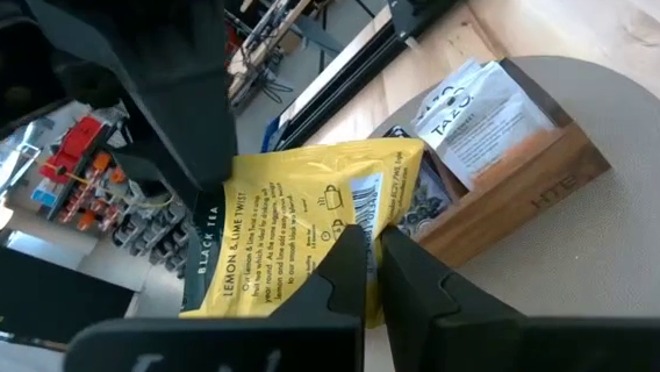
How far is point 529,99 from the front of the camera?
0.223m

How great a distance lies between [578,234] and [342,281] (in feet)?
0.689

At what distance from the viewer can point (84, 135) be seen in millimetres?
2490

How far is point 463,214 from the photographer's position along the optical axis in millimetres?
242

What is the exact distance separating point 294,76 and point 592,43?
3.513m

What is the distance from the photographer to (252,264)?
107mm

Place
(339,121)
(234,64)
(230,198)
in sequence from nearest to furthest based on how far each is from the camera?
(230,198)
(339,121)
(234,64)

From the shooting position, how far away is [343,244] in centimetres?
9.1

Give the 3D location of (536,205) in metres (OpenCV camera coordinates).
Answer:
(0.134, 0.012, 0.239)

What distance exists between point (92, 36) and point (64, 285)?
15.289 feet

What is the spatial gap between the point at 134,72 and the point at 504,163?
206 millimetres

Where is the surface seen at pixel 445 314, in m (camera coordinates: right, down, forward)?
(0.018, 0.020, 0.059)

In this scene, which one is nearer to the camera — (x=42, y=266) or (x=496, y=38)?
(x=496, y=38)

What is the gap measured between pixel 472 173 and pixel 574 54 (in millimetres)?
141

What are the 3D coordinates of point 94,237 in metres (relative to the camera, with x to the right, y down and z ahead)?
(-2.839, 0.624, 4.590)

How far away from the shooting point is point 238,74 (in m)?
1.927

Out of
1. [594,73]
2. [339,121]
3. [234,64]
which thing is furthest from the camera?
[234,64]

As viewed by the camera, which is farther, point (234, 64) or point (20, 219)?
point (20, 219)

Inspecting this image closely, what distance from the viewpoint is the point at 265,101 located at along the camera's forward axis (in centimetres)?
379.2

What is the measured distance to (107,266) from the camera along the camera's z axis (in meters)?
4.348

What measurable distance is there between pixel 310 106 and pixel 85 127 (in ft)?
8.088

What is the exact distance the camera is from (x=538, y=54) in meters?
0.316
